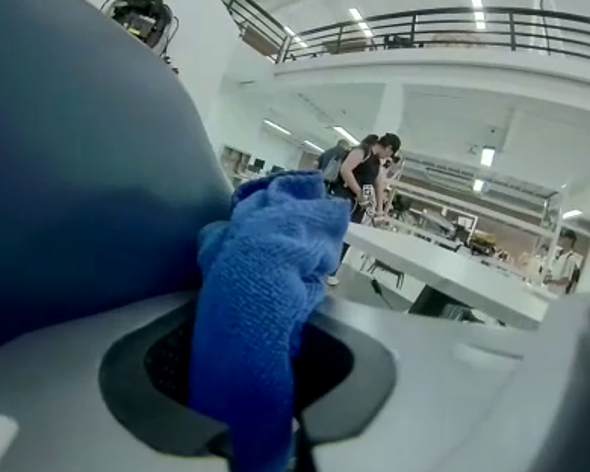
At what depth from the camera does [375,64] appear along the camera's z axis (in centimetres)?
236.4

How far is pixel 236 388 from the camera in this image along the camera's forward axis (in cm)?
7.6

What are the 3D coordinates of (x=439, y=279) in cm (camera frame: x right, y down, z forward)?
(14.9, 4.9, 23.2)

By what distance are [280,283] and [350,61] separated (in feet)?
11.35

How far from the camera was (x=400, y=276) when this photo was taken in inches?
113.82

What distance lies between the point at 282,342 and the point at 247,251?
0.03 metres

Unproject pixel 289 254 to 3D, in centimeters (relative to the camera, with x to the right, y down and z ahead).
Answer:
(-0.2, 0.6, 7.4)

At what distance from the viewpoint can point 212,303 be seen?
0.239 feet

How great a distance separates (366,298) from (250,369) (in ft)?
7.25

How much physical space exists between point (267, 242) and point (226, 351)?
3.9cm

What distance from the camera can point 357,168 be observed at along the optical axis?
5.719ft

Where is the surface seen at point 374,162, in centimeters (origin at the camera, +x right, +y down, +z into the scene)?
(65.5, -56.2, 177.2)

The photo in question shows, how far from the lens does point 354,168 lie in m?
1.74

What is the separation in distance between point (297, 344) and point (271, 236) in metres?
0.04

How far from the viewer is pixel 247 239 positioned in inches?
2.86

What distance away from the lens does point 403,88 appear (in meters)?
2.30

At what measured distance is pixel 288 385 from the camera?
3.18 inches
